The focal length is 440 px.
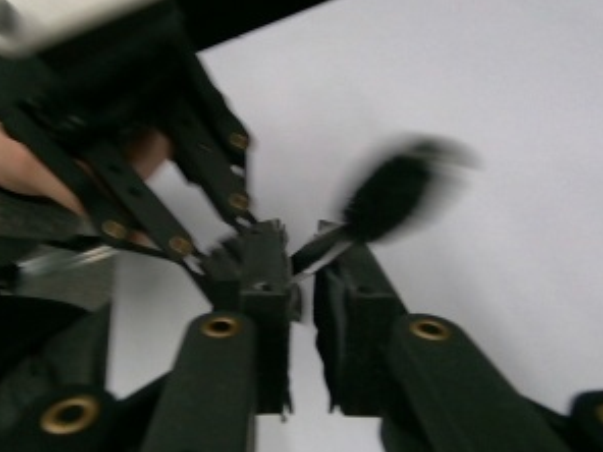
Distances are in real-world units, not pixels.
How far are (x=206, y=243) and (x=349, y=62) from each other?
201mm

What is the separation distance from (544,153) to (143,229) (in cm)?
21.6

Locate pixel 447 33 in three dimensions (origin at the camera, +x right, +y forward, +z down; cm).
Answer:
(11.3, 35.9, -15.1)

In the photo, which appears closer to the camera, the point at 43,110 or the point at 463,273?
the point at 43,110

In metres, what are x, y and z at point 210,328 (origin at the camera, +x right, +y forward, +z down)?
(-0.014, 0.069, 0.016)

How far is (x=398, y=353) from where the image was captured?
0.066 metres

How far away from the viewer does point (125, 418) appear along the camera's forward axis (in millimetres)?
55

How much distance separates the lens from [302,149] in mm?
314

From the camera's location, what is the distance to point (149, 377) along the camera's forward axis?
0.740 ft

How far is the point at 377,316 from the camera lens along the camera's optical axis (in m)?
0.073

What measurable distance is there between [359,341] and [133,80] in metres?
0.125

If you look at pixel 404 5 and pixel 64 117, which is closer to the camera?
pixel 64 117

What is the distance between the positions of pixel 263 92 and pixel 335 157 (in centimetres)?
12.0

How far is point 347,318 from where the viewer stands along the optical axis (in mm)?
74

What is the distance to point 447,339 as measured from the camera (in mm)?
68

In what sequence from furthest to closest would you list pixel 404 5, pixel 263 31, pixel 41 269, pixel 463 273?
pixel 41 269 > pixel 263 31 > pixel 404 5 > pixel 463 273

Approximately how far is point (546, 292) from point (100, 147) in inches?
7.56

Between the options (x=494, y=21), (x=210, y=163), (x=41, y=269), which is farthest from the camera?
(x=41, y=269)

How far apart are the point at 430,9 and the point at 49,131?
1.154 feet

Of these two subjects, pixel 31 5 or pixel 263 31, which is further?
pixel 263 31

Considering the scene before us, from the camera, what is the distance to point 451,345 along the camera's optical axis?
0.066 metres

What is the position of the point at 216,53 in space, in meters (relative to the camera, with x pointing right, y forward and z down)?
(-0.090, 0.459, -0.182)

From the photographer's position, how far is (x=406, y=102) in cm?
31.6
